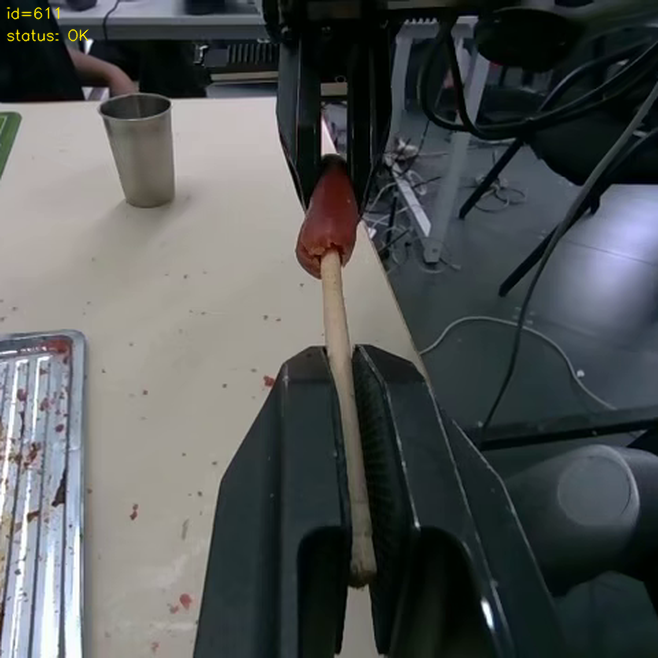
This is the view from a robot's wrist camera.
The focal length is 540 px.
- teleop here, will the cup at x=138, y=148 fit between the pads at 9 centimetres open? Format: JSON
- {"result": true}
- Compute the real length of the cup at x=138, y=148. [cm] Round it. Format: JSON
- {"result_cm": 10}
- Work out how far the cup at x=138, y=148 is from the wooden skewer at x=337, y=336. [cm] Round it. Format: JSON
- {"result_cm": 42}
